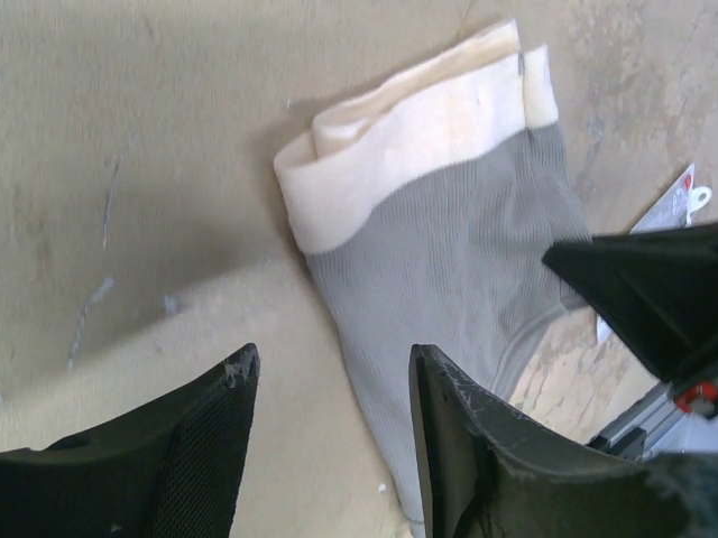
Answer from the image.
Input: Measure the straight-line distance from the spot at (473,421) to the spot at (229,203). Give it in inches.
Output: 4.5 in.
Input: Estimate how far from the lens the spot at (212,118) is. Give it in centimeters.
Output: 15.6 cm.
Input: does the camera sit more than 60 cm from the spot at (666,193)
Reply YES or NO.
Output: NO.
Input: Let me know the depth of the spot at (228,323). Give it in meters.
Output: 0.178 m.
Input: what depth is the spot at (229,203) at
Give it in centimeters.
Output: 16.7 cm.
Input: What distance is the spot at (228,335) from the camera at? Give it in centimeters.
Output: 18.0 cm.
